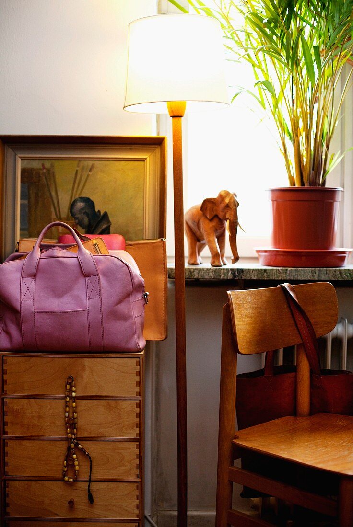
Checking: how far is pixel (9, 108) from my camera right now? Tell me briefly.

9.0ft from the camera.

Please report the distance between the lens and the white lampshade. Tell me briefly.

Close to 7.7ft.

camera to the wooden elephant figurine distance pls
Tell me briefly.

Depth: 8.8ft.

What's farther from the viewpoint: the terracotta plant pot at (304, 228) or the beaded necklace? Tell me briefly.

The terracotta plant pot is the more distant one.

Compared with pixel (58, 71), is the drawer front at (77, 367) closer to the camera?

yes

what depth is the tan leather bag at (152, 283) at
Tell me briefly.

Roughly 8.5ft from the viewpoint.

